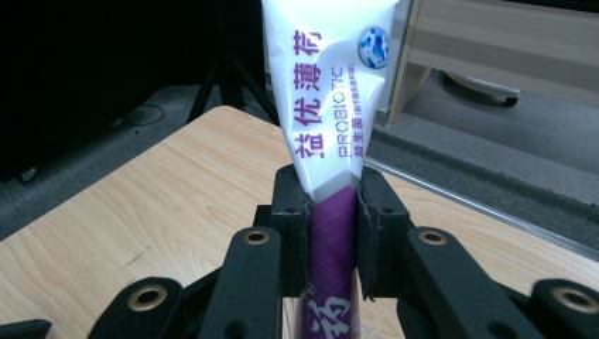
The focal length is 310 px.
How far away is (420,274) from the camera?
6.2 cm

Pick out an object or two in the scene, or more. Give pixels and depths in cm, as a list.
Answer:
- white-and-purple tube (332, 99): 8.4 cm

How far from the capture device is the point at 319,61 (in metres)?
0.082

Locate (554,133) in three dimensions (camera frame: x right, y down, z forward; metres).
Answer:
(1.160, -0.162, 1.383)

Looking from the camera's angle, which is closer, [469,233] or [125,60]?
[469,233]

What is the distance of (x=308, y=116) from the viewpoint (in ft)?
0.276

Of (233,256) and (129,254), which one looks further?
(129,254)

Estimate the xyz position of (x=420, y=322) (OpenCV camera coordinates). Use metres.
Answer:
(0.026, 0.033, 0.065)

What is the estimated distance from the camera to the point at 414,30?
1.155 m

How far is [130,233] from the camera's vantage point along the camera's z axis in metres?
0.359

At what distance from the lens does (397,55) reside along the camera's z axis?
1244mm

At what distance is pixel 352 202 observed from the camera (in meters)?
0.087

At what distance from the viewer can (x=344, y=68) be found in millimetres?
83

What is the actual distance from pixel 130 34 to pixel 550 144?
6.031ft

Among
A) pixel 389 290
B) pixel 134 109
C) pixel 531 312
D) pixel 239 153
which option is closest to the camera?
pixel 531 312

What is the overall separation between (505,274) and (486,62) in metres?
1.023

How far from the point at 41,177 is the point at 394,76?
150.3 centimetres

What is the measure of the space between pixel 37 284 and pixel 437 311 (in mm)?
407
